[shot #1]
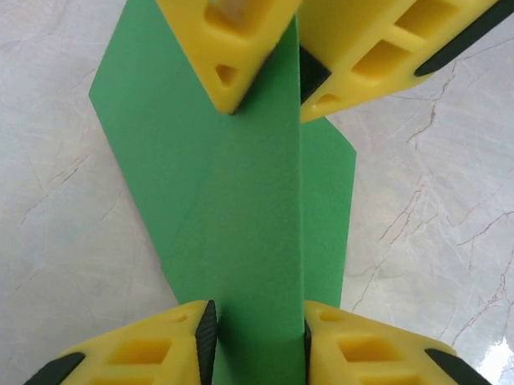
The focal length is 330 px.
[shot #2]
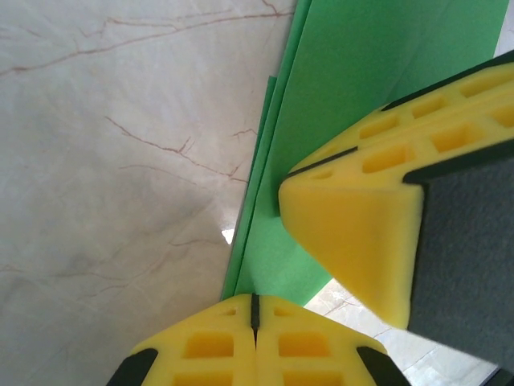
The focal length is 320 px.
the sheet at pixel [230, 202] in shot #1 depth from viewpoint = 91 millimeters
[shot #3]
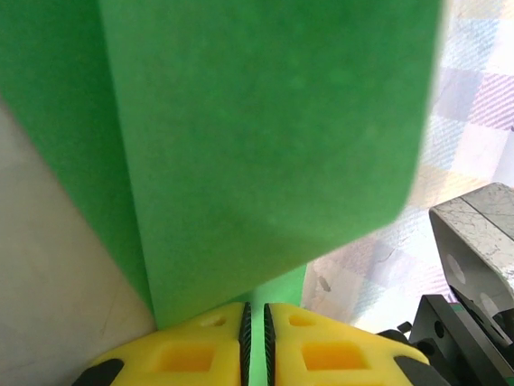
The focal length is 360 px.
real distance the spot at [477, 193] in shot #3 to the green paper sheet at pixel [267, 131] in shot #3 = 82 millimeters
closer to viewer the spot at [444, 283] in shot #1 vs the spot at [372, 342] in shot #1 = the spot at [372, 342] in shot #1
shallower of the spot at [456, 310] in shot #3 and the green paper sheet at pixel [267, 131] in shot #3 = the green paper sheet at pixel [267, 131] in shot #3
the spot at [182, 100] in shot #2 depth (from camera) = 67 millimeters
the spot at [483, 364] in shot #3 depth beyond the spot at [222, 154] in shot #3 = 63 millimeters
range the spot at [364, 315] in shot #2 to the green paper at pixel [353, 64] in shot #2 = 102 millimeters
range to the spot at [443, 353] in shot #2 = 204 millimeters
